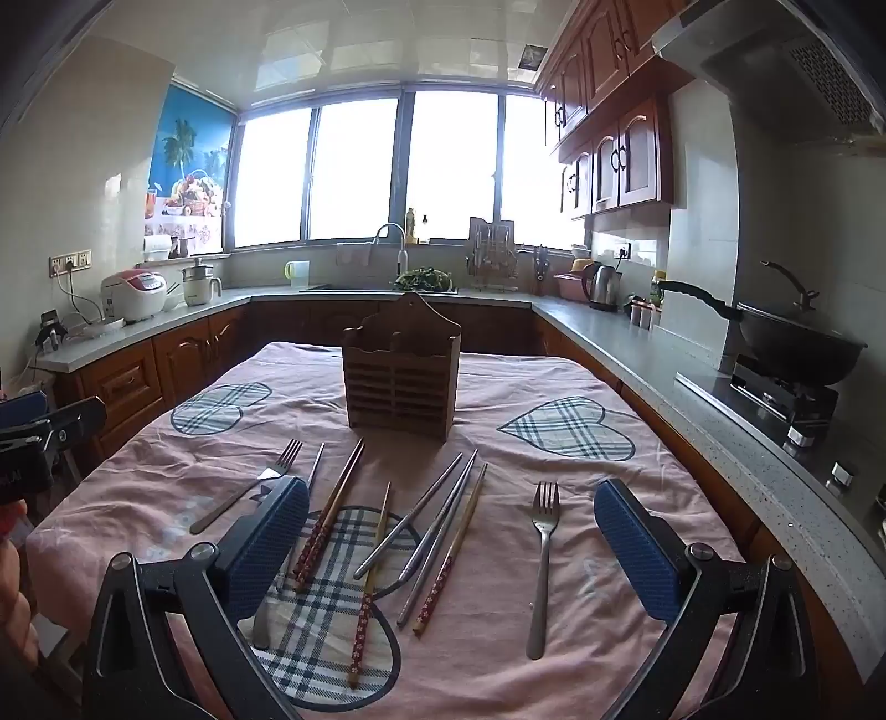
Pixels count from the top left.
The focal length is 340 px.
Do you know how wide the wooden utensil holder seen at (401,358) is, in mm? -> 151
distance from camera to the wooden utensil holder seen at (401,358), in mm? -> 419
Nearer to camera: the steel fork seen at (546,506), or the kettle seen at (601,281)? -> steel fork
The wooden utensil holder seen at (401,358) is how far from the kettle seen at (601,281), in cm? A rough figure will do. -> 140
